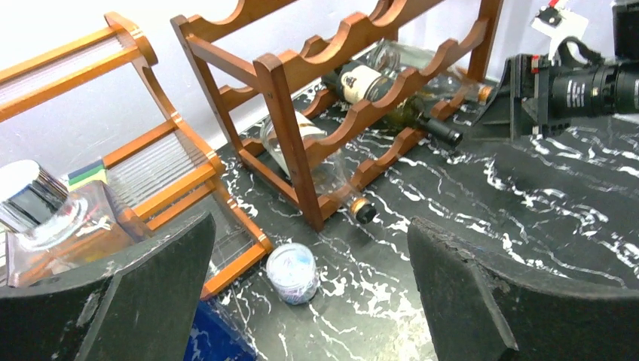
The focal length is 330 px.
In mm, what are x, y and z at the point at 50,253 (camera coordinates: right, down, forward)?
(-143, 38, 175)

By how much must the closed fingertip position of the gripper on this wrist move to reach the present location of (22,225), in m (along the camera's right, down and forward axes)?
(-0.150, 0.004, 0.019)

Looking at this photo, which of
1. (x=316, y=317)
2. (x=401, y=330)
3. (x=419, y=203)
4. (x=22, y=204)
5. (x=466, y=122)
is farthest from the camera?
(x=466, y=122)

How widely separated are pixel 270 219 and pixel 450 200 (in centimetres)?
27.4

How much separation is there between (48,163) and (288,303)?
0.43 meters

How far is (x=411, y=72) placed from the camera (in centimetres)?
44.9

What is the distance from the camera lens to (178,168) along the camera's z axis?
1.297 ft

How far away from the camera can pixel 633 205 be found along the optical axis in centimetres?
42.5

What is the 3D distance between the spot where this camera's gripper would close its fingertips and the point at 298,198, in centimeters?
29.4

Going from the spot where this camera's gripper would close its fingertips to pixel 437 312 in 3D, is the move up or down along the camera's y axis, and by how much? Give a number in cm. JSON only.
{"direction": "down", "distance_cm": 2.7}

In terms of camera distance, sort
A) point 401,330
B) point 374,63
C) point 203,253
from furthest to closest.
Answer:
point 374,63 → point 401,330 → point 203,253

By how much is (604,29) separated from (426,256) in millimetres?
644

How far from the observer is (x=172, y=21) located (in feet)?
1.37

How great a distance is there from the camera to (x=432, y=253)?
118 mm

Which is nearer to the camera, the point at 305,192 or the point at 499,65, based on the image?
the point at 305,192

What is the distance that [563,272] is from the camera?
38.4 centimetres

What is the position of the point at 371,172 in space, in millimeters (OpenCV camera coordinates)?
(90, -17, 508)

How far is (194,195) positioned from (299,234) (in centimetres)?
19.4

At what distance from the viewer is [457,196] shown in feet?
1.58

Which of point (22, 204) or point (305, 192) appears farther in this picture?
point (305, 192)

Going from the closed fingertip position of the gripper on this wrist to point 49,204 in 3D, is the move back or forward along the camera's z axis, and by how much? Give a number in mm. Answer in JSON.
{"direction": "forward", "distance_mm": 22}

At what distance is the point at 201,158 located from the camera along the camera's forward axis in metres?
0.39

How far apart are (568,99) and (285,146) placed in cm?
32.8

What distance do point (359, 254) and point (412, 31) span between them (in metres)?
0.60

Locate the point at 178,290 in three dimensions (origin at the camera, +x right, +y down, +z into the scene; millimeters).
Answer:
(-47, 37, 113)

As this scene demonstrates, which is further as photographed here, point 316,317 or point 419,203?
point 419,203

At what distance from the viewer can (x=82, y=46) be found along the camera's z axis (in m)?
0.34
